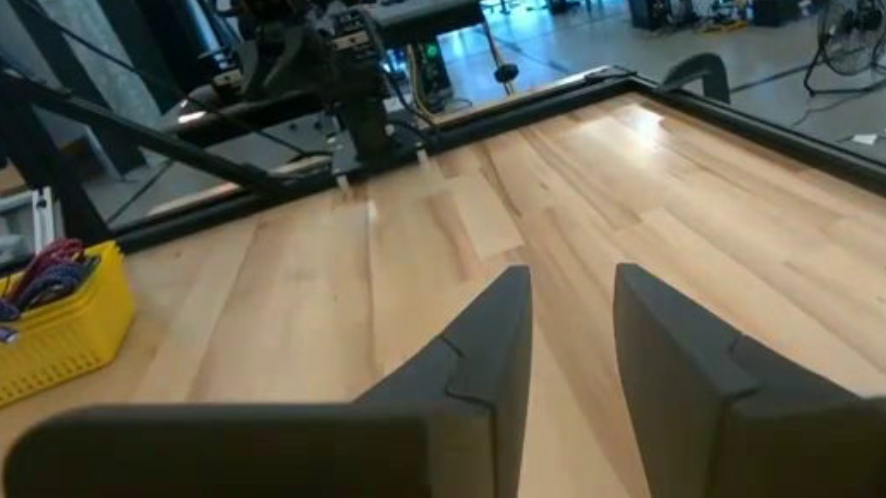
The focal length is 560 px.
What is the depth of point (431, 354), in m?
0.068
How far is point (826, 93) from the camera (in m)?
2.843
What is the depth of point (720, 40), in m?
4.207
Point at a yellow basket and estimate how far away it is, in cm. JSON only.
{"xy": [67, 344], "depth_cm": 43.8}
